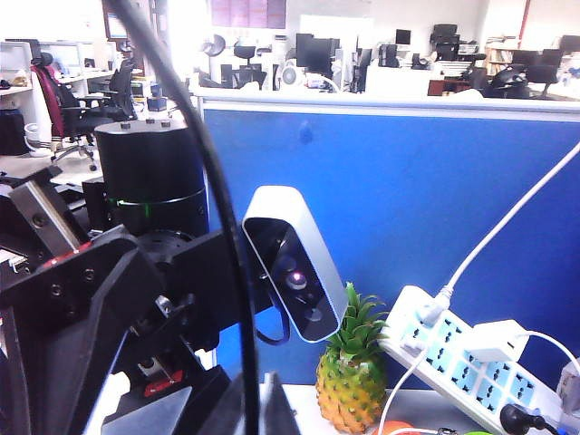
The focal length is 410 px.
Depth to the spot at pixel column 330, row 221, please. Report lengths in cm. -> About 56.4 cm from the camera.
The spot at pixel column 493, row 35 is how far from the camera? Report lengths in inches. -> About 229.0 in from the camera.
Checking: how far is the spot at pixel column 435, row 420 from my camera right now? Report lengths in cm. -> Looks like 62.9 cm.
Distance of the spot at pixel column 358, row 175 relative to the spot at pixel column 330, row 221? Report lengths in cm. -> roughly 7.4 cm
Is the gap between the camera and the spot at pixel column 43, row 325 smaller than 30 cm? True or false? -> true
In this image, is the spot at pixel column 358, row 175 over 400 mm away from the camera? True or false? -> true
